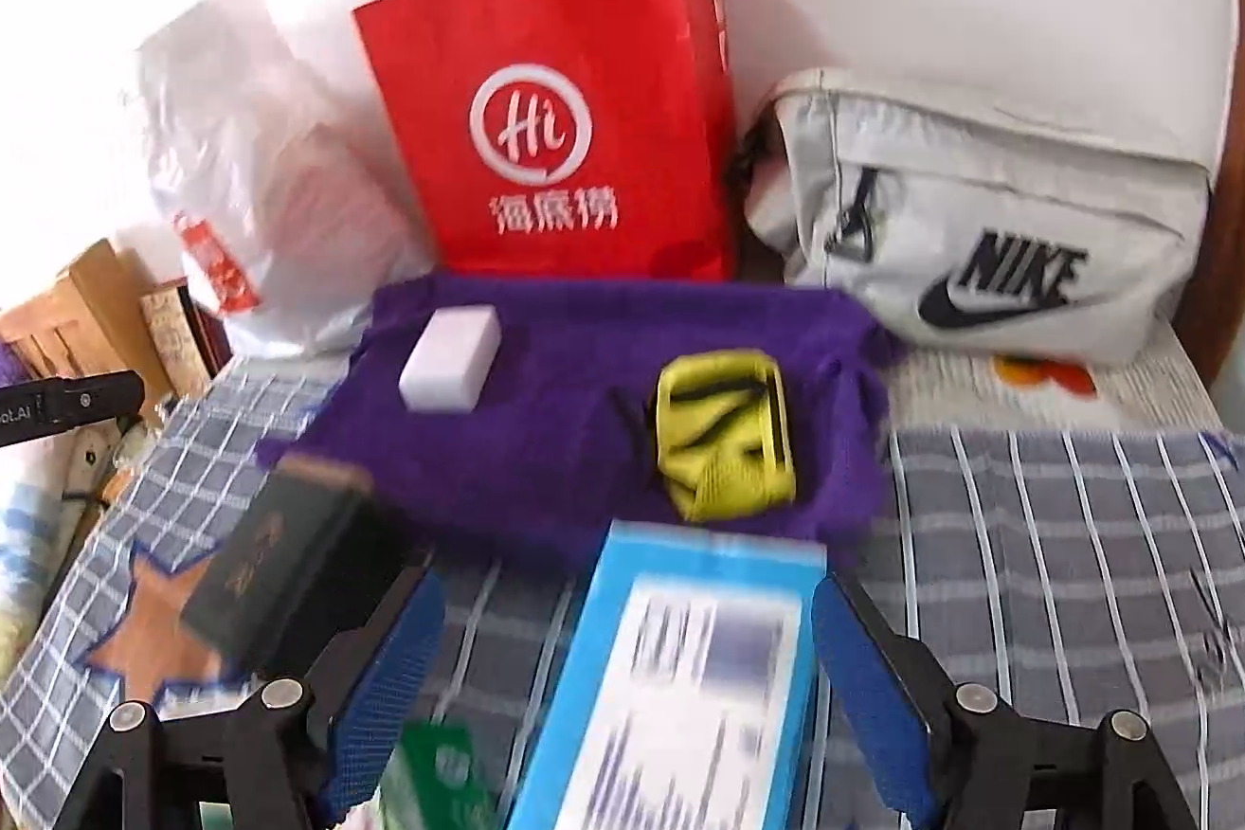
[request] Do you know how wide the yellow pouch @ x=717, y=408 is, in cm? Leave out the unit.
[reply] 7.0
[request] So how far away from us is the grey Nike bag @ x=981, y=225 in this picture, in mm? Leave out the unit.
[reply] 292
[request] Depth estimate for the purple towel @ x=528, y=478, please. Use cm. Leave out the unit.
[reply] 33.2
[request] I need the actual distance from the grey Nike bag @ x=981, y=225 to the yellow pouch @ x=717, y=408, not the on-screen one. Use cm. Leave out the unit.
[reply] 20.0
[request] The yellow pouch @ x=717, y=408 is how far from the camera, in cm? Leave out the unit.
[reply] 32.3
